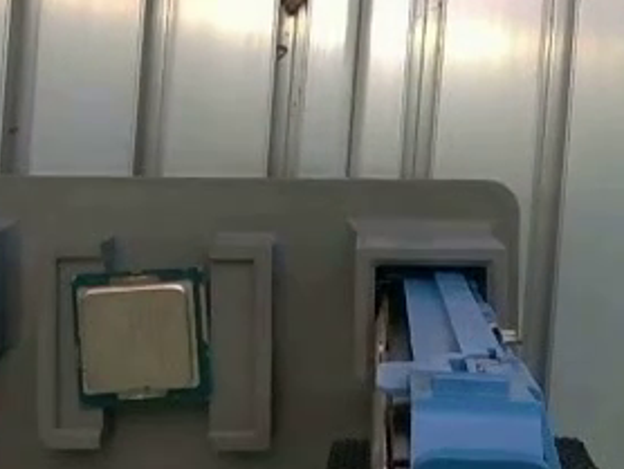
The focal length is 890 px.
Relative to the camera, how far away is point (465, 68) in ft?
0.857

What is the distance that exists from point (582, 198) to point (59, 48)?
0.163m

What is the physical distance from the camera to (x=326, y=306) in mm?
261

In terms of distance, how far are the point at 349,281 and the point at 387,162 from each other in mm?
37

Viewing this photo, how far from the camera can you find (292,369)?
0.866 feet

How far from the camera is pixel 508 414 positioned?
0.120 meters

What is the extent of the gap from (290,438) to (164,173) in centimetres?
8.6

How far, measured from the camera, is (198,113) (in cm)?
26.8

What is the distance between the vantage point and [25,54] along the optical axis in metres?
0.273

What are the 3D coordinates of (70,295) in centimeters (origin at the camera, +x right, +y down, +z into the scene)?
(-6.7, 1.6, 25.9)

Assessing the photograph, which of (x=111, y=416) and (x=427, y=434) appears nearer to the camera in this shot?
(x=427, y=434)

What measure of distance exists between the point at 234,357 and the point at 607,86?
135 mm

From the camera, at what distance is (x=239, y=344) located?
25.7 cm

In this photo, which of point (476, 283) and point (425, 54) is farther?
point (425, 54)

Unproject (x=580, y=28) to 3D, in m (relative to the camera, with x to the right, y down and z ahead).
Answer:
(0.081, -0.062, 0.258)

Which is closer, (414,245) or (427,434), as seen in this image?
(427,434)

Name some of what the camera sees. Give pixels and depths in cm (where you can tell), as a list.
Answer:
- matt grey plastic holder (164,214): 26.2 cm
- upright disk (461,357)

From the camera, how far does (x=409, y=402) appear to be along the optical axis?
128 millimetres
